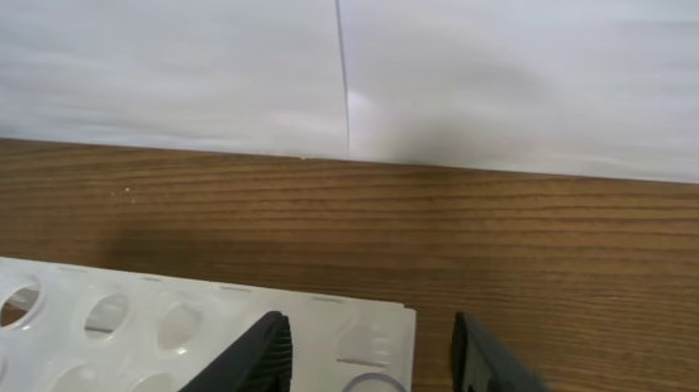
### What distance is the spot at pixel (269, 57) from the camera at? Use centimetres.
Roughly 23.2 cm

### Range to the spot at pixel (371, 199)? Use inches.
Roughly 10.8 in

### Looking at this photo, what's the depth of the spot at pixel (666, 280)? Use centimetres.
Roughly 23.0 cm

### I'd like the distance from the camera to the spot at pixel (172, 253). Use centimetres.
Roughly 26.0 cm

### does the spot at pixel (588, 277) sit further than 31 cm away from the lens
No

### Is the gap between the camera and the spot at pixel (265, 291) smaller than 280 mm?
Yes

